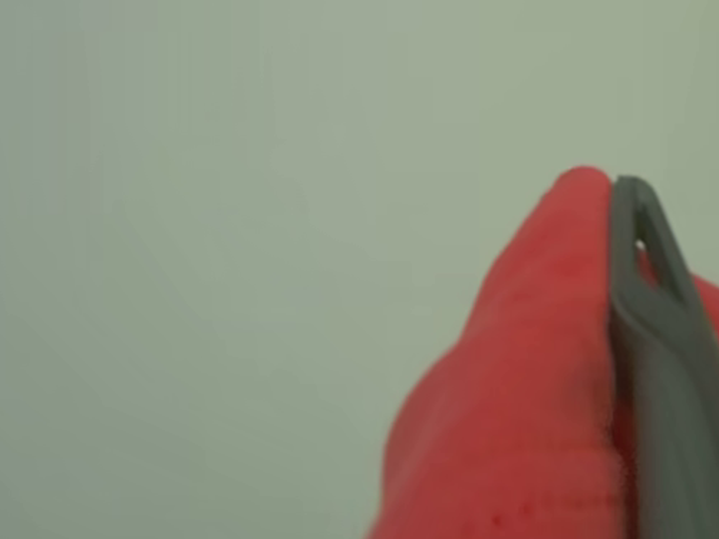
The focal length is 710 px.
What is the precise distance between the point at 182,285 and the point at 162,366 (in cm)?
5.5

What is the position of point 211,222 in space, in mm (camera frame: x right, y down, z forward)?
(-90, -32, 499)

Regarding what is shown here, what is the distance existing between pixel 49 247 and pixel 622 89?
0.39m

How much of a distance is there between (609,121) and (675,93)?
61mm

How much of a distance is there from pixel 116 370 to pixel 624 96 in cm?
39.1

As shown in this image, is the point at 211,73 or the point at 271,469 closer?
the point at 211,73

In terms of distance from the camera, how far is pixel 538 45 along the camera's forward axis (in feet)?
1.57

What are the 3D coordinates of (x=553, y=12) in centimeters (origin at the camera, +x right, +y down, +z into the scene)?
(13.3, -18.3, 47.4)

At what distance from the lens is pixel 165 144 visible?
1.573 feet

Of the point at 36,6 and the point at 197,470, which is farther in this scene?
the point at 197,470

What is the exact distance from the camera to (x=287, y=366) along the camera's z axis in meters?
0.53

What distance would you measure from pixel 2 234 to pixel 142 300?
0.09m

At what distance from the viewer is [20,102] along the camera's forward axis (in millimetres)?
463

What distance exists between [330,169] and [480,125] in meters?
0.11

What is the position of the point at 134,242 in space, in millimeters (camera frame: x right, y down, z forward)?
(-134, -19, 498)

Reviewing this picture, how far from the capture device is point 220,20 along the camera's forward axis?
1.500 ft

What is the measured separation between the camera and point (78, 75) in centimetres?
46.1

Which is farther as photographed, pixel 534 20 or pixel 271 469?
pixel 271 469

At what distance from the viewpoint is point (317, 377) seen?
0.54m

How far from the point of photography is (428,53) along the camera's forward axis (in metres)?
0.47

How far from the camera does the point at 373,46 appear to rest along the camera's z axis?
0.47m
